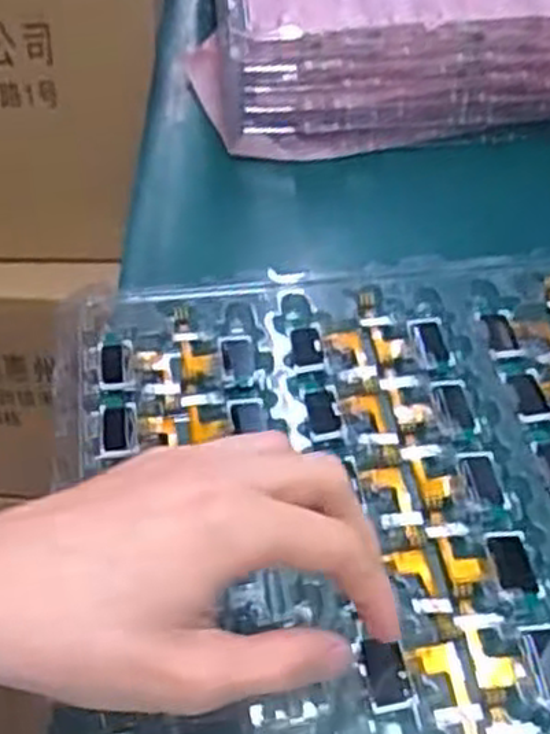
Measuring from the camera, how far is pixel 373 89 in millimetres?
600

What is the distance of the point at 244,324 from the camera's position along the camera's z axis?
477mm

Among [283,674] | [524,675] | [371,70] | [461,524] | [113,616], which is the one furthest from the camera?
[371,70]

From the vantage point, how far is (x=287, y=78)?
1.925 feet

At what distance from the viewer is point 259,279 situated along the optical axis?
0.50 meters

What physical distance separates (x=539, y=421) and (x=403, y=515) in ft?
0.27

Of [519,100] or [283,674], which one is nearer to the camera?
[283,674]

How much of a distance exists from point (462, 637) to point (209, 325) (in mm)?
206

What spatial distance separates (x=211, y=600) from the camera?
0.881 feet

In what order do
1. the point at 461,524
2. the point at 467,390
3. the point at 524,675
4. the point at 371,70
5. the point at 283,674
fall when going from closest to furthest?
the point at 283,674 < the point at 524,675 < the point at 461,524 < the point at 467,390 < the point at 371,70

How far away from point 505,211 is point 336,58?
14.3 centimetres

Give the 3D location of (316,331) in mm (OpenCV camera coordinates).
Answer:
(19, -15, 475)

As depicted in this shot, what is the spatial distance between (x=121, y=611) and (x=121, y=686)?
23 mm

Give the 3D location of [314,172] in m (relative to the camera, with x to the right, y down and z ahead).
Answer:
(0.023, -0.116, 0.612)

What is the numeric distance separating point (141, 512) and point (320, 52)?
390 mm

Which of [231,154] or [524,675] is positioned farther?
[231,154]

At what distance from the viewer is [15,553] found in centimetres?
26.2

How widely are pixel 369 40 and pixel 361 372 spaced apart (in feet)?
0.76

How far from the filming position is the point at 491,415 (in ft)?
1.42

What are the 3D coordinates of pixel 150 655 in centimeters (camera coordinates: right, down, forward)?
(-3.5, 8.1, 25.4)

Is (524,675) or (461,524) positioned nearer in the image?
(524,675)

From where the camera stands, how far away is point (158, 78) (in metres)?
0.67

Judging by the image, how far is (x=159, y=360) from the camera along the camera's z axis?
463mm
